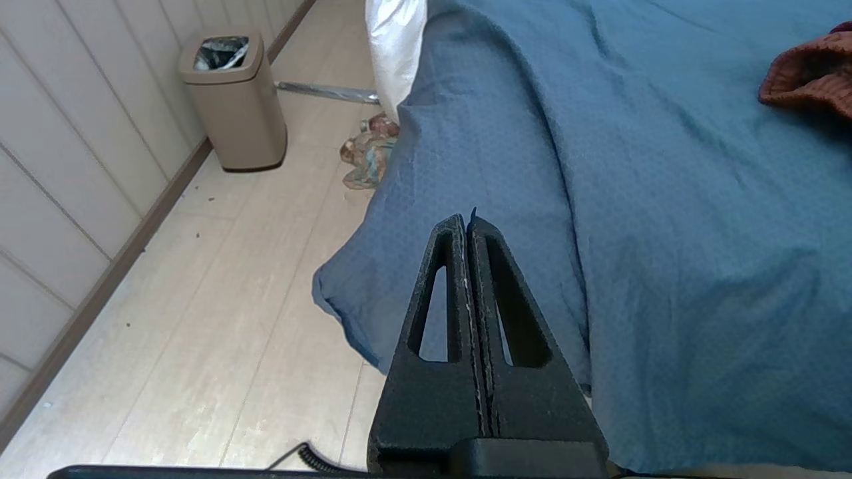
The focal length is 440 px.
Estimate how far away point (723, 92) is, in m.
0.400
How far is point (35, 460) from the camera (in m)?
0.822
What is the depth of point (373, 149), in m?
1.260
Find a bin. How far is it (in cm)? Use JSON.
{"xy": [231, 92], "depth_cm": 103.9}
